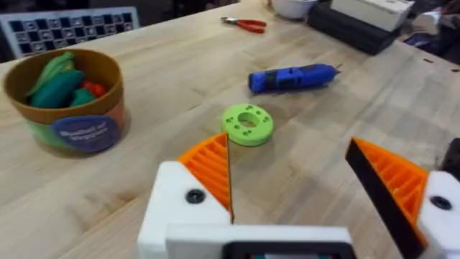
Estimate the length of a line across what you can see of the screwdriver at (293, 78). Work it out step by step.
True size ~ 4.4 cm
Endpoints: (292, 67), (295, 88)
Size in pixels = sqrt((295 - 292)**2 + (88 - 67)**2) = 21 px
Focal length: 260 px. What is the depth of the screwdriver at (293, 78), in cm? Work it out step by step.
Distance = focal length * true size / size in pixels = 260 * 4.4 / 21 = 54.5 cm
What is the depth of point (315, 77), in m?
0.547
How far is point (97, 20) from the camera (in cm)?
137.9
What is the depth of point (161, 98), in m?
0.488
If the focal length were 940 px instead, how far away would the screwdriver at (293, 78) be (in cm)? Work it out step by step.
Distance = focal length * true size / size in pixels = 940 * 4.4 / 21 = 197.0 cm
